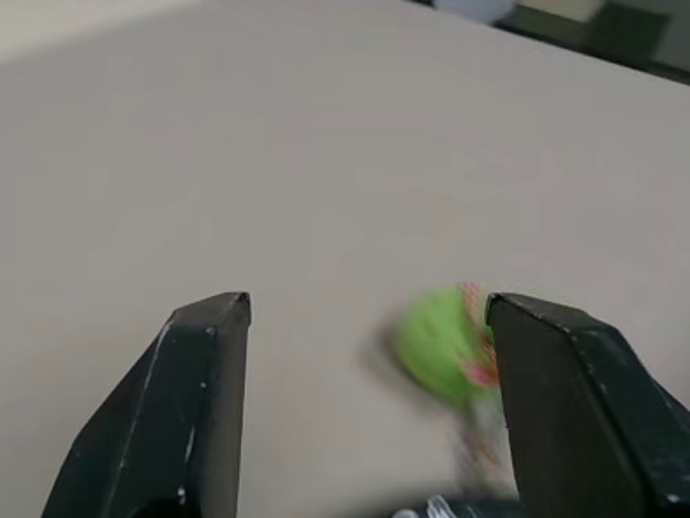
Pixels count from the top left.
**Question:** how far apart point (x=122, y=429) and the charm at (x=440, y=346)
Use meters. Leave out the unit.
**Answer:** 0.202

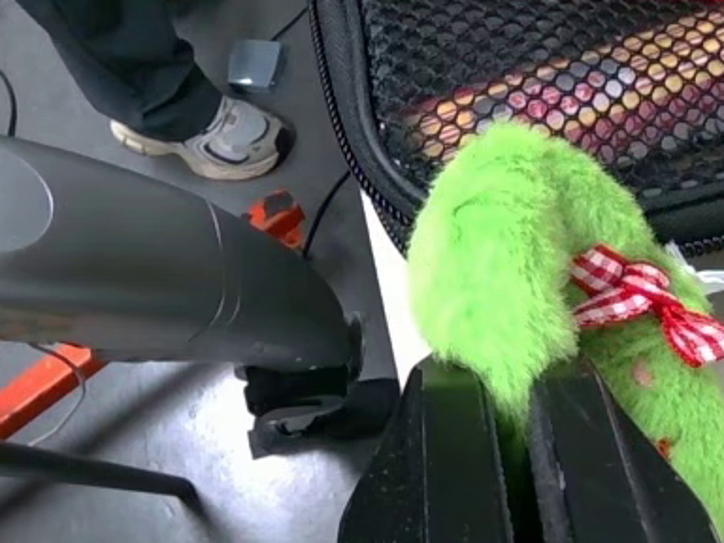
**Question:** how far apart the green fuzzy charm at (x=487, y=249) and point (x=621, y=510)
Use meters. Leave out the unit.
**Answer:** 0.034

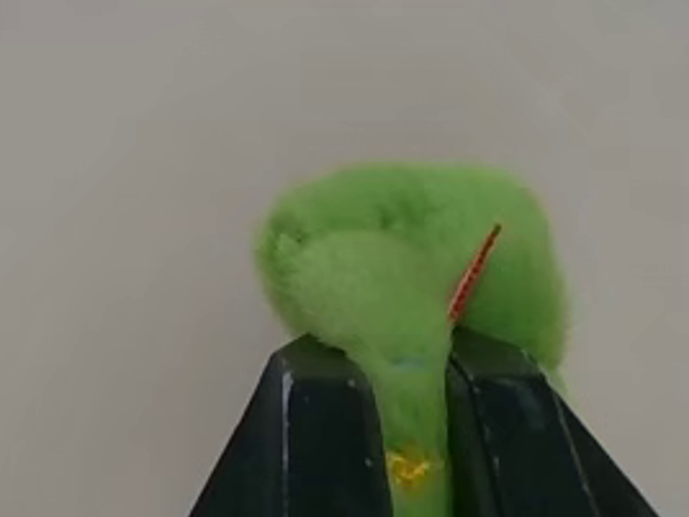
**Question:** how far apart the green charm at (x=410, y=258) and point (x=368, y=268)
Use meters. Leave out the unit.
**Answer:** 0.005

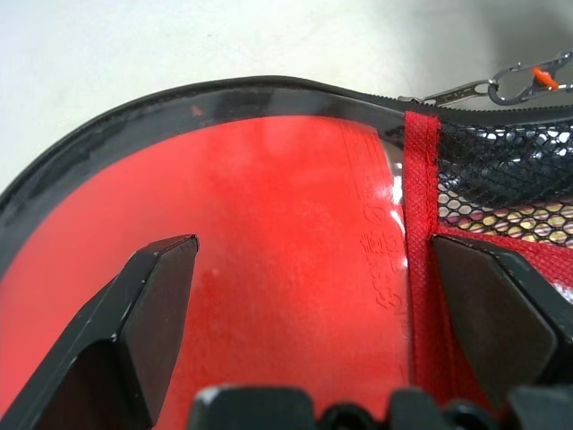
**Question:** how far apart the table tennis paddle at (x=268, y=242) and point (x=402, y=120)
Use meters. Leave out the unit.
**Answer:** 0.060

